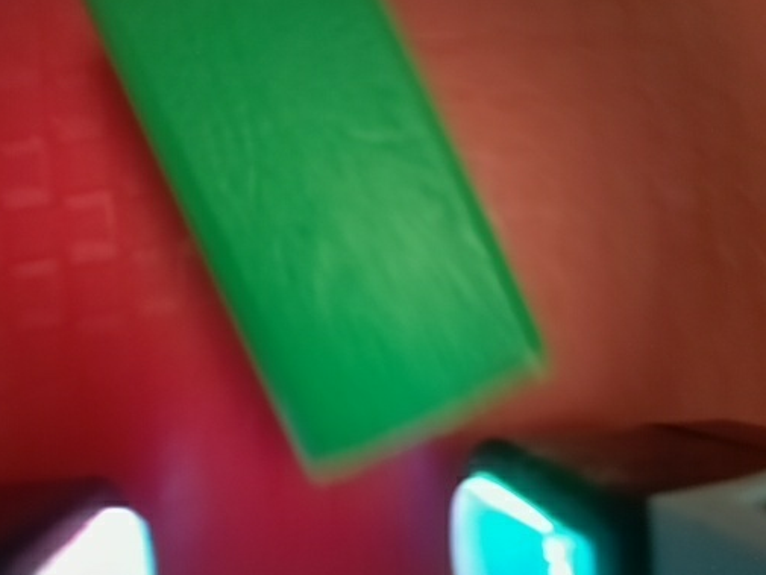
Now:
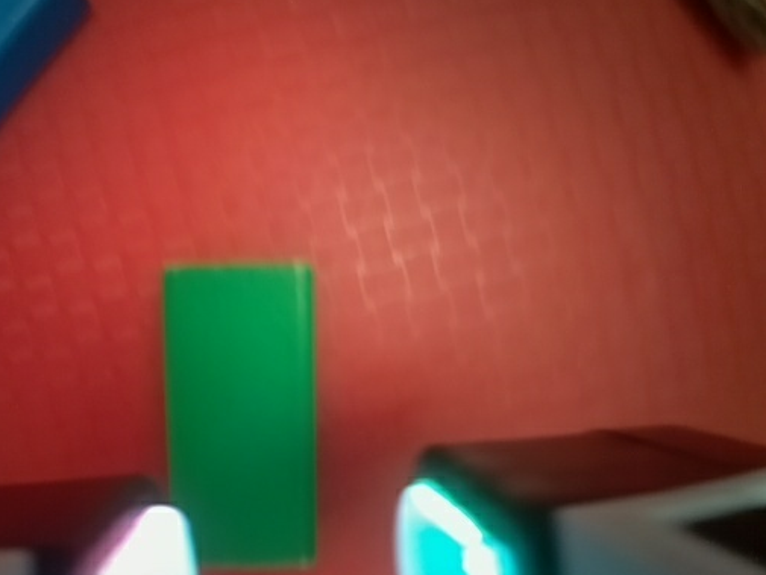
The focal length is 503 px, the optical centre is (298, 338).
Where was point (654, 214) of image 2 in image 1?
out of view
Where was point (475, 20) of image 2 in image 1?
out of view
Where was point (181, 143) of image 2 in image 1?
out of view
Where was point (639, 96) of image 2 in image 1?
out of view
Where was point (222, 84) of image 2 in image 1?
out of view
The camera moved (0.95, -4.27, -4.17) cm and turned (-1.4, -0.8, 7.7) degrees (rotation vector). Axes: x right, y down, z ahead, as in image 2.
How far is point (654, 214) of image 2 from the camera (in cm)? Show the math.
Same point in image 1: out of view, so can't triangulate
Estimated depth: about 11.3 cm
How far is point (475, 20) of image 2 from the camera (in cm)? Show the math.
Same point in image 1: out of view, so can't triangulate
Estimated depth: about 11.1 cm
